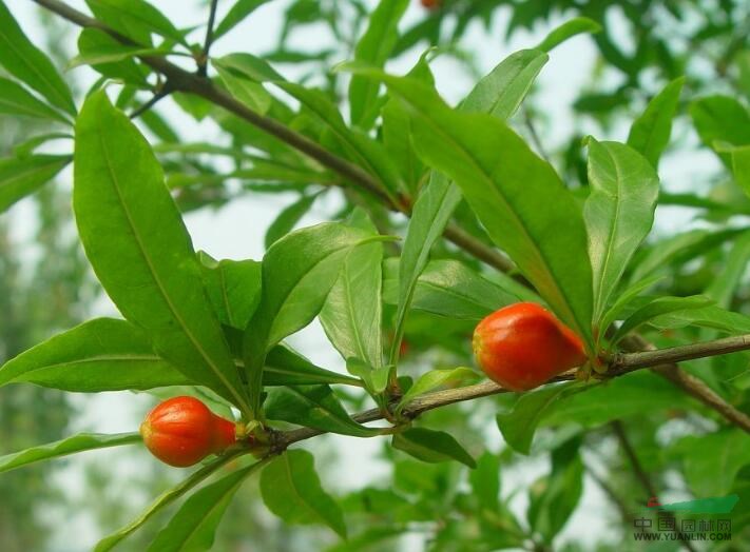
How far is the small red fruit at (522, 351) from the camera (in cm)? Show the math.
Edges: (480, 369), (568, 327)
Physical span: about 1.9 cm
Span in pixels = sqrt((568 - 480)^2 + (369 - 327)^2) = 98 px
Focal length: about 1400 px
Depth = focal length * physical span / span in pixels = 1400 * 1.9 / 98 = 27.1 cm
